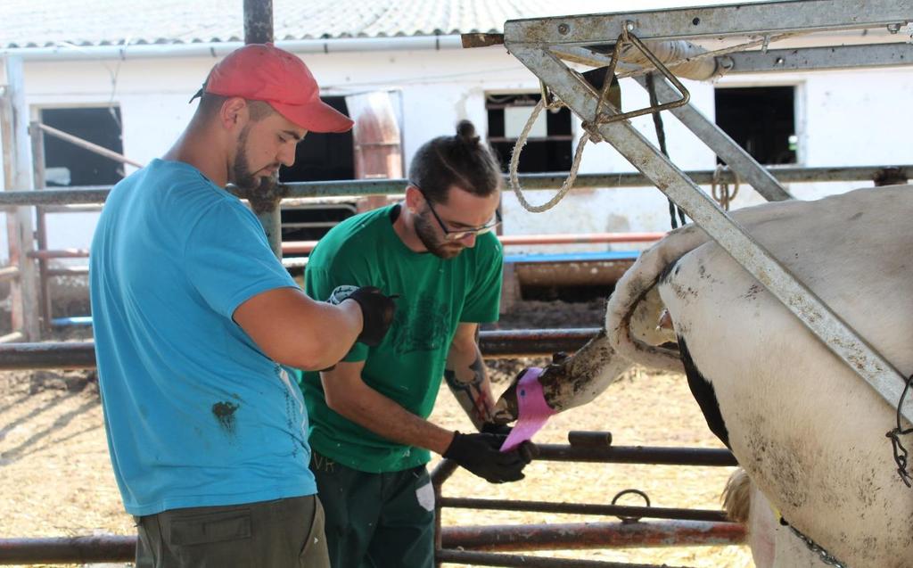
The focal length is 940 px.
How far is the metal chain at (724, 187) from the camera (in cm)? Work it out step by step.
Opposite edges: (725, 164), (725, 211)
True size ≈ 13.0 cm
Apparent size = 211 - 164 = 47 px
Depth = focal length * true size / apparent size = 940 * 13.0 / 47 = 260.0 cm
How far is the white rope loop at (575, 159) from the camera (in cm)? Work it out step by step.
Opposite edges: (564, 104), (518, 201)
True size ≈ 19.6 cm
Apparent size = sqrt((564 - 518)^2 + (201 - 104)^2) = 107 px
Depth = focal length * true size / apparent size = 940 * 19.6 / 107 = 172.2 cm
